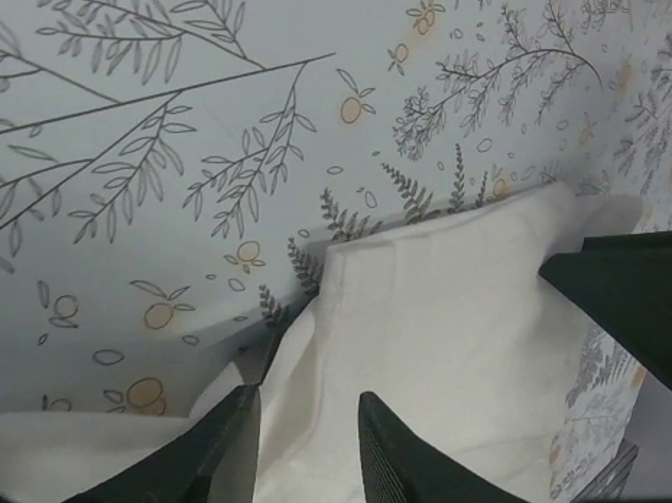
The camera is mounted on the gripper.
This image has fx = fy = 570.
How far apart sideways are the gripper tips and the white cloth at column 434, row 317, and in what direction? Tell me briefly.
Answer: Best guess: 5.2 cm right.
What is the remaining forward travel for the fingers to reach the white cloth at column 434, row 317? Tell me briefly.
Answer: 7.1 cm along the approach axis.
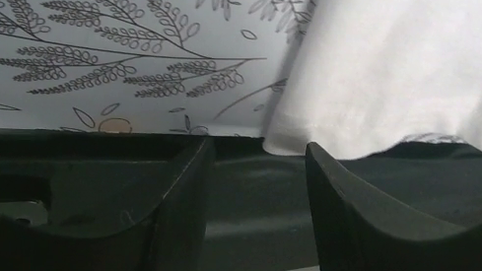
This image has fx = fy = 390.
How far apart sideways are the gripper tips and the white cloth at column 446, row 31, and in what direction? Tell me briefly.
Answer: Best guess: 6.5 cm right.
What is the remaining forward travel for the fingers to reach the white cloth? Tell me briefly.
Answer: 2.0 cm along the approach axis.
